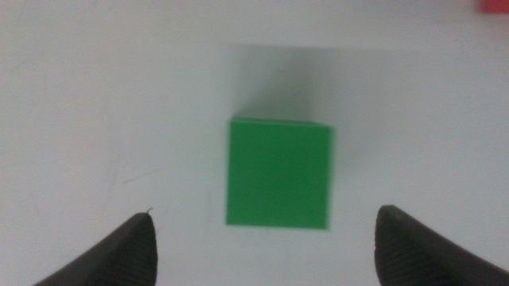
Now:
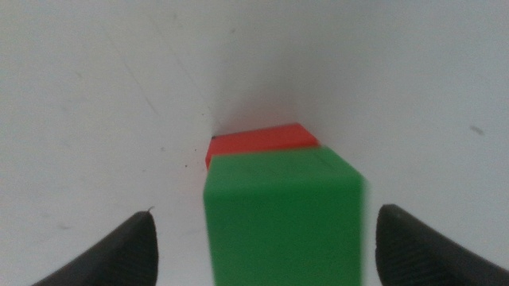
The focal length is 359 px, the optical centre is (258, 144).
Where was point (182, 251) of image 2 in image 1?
[431, 28]
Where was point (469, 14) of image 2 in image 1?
out of view
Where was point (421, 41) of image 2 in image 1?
out of view
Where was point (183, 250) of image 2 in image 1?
[433, 28]
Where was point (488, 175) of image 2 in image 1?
out of view
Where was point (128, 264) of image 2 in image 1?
on the gripper
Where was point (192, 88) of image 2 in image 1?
out of view
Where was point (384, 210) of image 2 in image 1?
on the gripper
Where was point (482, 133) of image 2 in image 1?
out of view
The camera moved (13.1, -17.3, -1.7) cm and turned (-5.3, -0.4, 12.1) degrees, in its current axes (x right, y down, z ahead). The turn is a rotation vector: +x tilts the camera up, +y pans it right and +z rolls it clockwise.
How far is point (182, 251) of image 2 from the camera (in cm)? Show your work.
Same point in image 1: (431, 28)
Lens distortion: small
Corrected for the turn = (431, 28) rotated by (5.3, 0.4, -12.1) degrees = (408, -46)
Shift in y = -46 - 251 = -297 px
Pixels from centre = -46 - 144 = -190 px
Depth = (focal length × move down - pixels from centre × move ahead) / shift = (359 × (-17.3) - (-190) × (-1.7)) / (-297) = (-6210.7 - 323) / (-297) = -6533.7 / (-297) = 22.0 cm
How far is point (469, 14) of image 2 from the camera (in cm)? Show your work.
Same point in image 1: out of view, so can't triangulate
Estimated depth ≈ 19.5 cm
